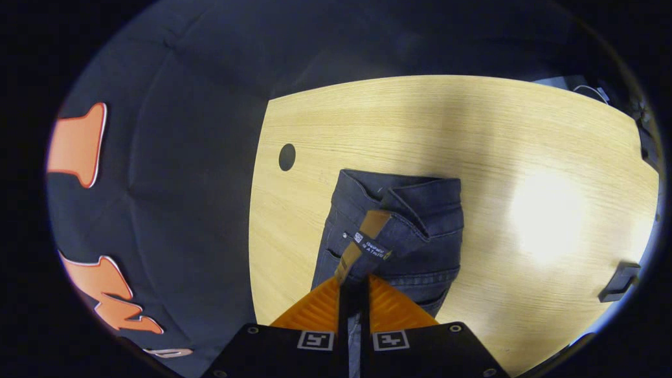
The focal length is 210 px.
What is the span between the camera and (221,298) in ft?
1.502

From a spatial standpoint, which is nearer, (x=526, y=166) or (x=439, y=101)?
(x=526, y=166)

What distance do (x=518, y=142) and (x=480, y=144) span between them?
43 mm

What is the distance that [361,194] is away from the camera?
250 millimetres

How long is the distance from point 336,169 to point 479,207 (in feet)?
0.631

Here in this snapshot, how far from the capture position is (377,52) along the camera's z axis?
1.601 ft

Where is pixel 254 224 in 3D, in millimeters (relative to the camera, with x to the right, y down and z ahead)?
(-200, 99, 476)

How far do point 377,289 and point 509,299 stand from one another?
164 mm

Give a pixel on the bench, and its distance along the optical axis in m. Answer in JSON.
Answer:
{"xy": [516, 145], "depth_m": 0.136}

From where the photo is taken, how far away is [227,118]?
1.260 feet

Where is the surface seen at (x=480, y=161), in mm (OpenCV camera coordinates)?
(138, -31, 164)

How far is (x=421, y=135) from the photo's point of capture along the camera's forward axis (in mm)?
207

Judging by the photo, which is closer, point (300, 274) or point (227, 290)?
point (300, 274)

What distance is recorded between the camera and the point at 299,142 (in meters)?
0.354

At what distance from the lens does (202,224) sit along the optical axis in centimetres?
39.6

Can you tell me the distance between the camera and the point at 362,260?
11.5 centimetres

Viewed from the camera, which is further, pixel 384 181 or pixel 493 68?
pixel 493 68

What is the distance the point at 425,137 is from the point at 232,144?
39.3 cm
